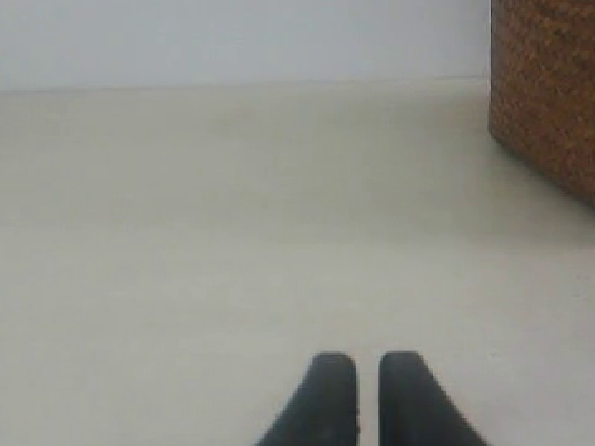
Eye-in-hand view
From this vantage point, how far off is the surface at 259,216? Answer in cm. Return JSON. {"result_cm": 52.0}
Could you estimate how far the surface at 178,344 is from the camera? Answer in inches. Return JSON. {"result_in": 16.7}
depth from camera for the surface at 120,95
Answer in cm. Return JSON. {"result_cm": 69.0}
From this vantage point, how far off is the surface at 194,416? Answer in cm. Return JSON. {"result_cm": 38.1}
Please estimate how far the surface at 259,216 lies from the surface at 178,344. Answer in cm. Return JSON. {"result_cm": 12.2}
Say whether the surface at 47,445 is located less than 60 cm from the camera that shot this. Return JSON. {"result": true}
